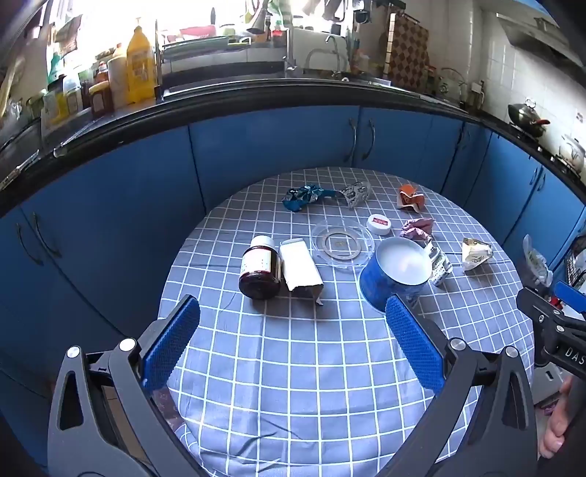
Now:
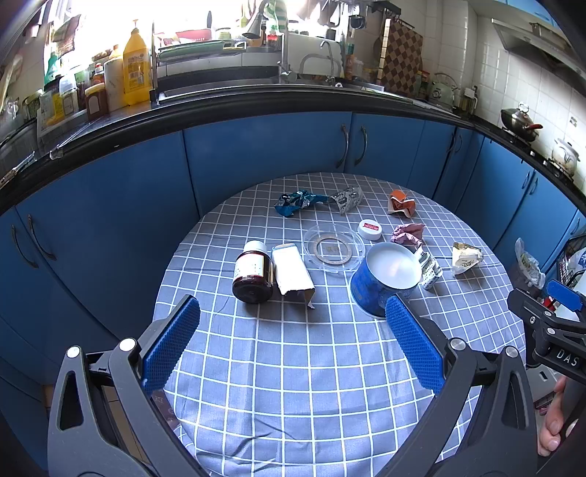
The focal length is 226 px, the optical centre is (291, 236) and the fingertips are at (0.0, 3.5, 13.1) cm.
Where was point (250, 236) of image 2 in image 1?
[257, 231]
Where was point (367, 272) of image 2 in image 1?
[376, 267]
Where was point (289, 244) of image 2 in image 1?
[297, 239]
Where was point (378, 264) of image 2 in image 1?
[388, 259]
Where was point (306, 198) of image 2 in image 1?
[314, 192]
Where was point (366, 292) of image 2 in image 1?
[375, 288]
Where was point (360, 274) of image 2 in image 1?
[370, 270]
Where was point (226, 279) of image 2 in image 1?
[233, 274]
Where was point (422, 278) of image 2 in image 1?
[432, 274]
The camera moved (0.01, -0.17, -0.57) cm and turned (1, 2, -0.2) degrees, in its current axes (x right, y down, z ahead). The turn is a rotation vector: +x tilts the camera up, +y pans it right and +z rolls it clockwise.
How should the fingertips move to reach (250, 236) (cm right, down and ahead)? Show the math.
Same point in image 1: (257, 231)
Lens distortion: small
Corrected for the turn = (257, 231) rotated by (-1, -2, 0.2) degrees = (249, 235)
Shift in x = 249 − 250 = -1 px, too small to triangulate
Estimated depth ≈ 32.8 cm
Right of the camera ≈ -6.1 cm
Down from the camera ≈ 0.1 cm
From the fingertips = (right, down, depth) − fingertips = (-6.1, 0.1, 32.8) − (0.0, 3.5, 13.1) = (-6.1, -3.4, 19.7) cm
Is that point where the fingertips would close? no
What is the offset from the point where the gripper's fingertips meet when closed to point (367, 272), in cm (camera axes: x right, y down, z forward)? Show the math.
Same point in image 1: (376, 267)
Lens distortion: small
Corrected for the turn = (376, 267) rotated by (-1, -2, 0.2) degrees = (367, 271)
Shift in y = 271 − 272 = -1 px, too small to triangulate
Estimated depth ≈ 23.0 cm
Right of the camera ≈ 8.0 cm
Down from the camera ≈ 3.8 cm
From the fingertips = (right, down, depth) − fingertips = (8.0, 3.8, 23.0) − (0.0, 3.5, 13.1) = (8.0, 0.3, 9.9) cm
Is that point where the fingertips would close? no
